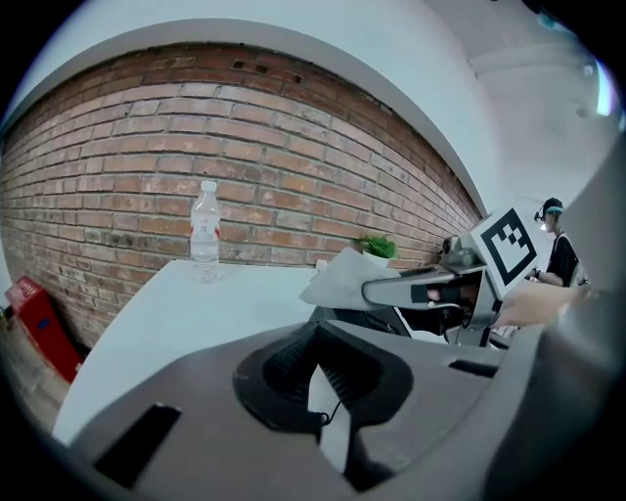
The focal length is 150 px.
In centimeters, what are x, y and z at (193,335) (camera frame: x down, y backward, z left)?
(13.3, -17.2, 18.8)

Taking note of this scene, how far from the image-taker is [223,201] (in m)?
0.369

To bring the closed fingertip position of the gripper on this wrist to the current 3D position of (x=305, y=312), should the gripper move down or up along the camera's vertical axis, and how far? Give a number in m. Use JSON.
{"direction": "down", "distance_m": 0.082}

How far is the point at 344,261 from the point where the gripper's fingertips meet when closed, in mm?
98

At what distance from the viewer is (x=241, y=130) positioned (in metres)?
0.322

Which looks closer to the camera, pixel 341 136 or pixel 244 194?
pixel 244 194

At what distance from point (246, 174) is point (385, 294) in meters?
0.435

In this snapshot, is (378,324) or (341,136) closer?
(378,324)

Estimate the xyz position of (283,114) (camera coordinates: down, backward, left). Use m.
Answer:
(-0.402, -0.345, 0.093)

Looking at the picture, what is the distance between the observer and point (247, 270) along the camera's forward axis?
0.416m

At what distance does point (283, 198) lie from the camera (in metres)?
0.429

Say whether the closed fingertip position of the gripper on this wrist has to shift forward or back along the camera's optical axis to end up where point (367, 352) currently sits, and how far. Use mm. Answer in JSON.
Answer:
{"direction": "back", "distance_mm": 51}

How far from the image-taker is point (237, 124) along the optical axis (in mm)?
312

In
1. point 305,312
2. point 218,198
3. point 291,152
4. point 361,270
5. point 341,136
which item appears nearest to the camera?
point 361,270

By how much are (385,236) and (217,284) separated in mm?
661

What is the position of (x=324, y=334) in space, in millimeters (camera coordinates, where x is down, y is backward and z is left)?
(60, -96, -7)

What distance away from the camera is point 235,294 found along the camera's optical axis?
0.991ft

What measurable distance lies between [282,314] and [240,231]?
0.905ft

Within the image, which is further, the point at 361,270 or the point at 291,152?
the point at 291,152

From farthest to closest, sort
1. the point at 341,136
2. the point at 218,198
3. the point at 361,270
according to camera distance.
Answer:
the point at 341,136
the point at 218,198
the point at 361,270

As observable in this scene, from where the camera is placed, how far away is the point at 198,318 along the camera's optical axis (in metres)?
0.204

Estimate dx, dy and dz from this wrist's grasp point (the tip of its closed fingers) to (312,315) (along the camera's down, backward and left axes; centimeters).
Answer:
(6.5, -14.1, 1.1)

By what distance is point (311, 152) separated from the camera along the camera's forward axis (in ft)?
1.354

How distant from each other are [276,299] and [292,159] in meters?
0.397

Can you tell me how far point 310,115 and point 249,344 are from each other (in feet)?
1.844

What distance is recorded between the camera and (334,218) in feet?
1.679

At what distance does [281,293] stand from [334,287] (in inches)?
7.96
